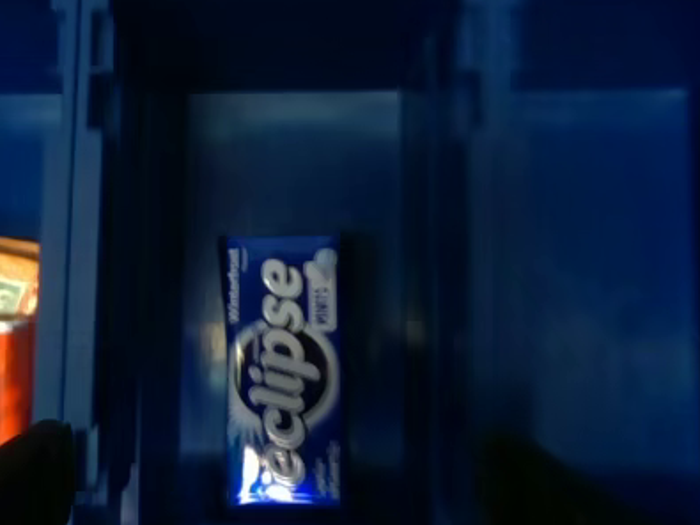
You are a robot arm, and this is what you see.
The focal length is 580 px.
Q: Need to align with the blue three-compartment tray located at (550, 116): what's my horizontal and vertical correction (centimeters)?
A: right by 9.5 / up by 1.7
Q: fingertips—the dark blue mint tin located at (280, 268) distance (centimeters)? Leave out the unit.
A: 7.0
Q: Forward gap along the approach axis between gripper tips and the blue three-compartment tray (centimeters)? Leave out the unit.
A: 13.7
